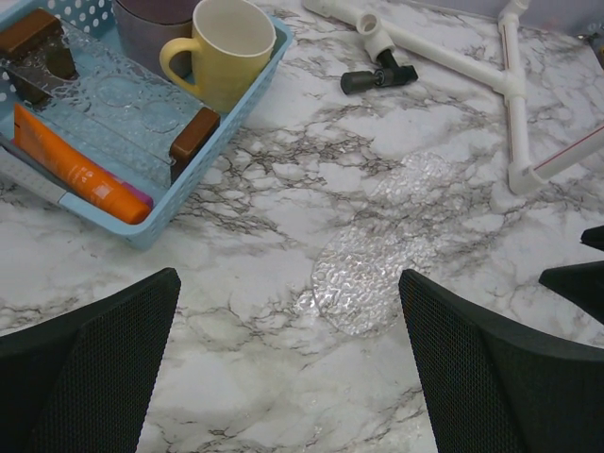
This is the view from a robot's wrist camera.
<question>If an object at the centre and the pale blue perforated plastic basket at x=91, y=16 were listed from left to right, would the pale blue perforated plastic basket at x=91, y=16 be listed after or before the centre object?</question>
<answer>before</answer>
<question>If the orange toothpaste tube at x=68, y=164 and the yellow ceramic mug at x=231, y=44 were packed into a tray keeping their left-to-right order from the photo, which end would the orange toothpaste tube at x=68, y=164 go in, left or right?</question>
<answer>left</answer>
<question>To pass between the orange toothpaste tube at x=68, y=164 and the yellow ceramic mug at x=231, y=44 without going around either, which side of the orange toothpaste tube at x=68, y=164 should the fingers skim past, left or right?</question>
<answer>right</answer>
